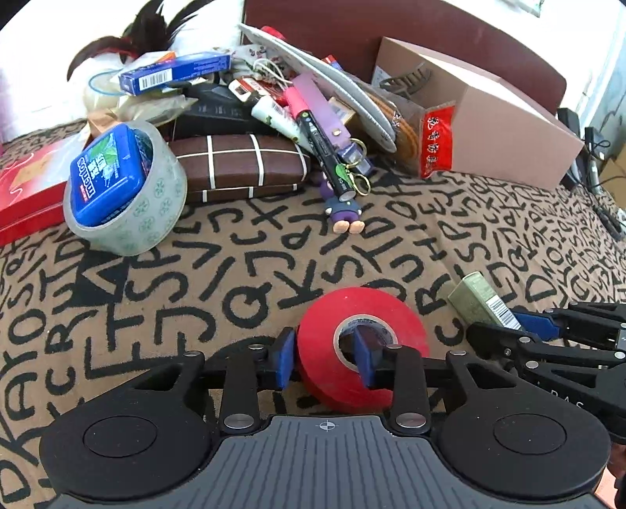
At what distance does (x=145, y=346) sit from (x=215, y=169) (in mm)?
139

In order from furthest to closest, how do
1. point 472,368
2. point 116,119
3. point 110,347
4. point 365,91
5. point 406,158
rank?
point 406,158
point 365,91
point 116,119
point 110,347
point 472,368

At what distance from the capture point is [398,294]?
19.8 cm

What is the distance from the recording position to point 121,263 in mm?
171

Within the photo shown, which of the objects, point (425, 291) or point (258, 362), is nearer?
point (258, 362)

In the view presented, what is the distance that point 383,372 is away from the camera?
0.095m

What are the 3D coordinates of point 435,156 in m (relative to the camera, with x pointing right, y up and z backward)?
(0.109, 0.107, -0.260)

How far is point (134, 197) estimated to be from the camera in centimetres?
14.7

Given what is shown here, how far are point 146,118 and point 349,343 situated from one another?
0.231 metres

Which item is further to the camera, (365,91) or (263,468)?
(365,91)

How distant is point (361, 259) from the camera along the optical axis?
0.708 ft

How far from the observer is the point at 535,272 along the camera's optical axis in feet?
0.788

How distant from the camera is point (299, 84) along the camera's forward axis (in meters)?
0.245

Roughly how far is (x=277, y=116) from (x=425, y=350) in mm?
217

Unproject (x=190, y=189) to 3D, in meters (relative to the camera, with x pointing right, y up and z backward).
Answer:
(-0.106, 0.060, -0.207)

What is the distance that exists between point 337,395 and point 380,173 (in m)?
0.240

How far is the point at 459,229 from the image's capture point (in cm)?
26.1

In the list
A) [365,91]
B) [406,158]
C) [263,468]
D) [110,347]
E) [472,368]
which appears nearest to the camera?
[263,468]

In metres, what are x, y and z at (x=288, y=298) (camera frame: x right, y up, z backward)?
(-0.023, -0.020, -0.183)

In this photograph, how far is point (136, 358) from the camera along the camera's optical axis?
0.441ft

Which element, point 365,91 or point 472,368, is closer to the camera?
point 472,368

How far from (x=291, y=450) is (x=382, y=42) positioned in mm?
560

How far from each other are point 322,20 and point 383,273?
0.433 meters
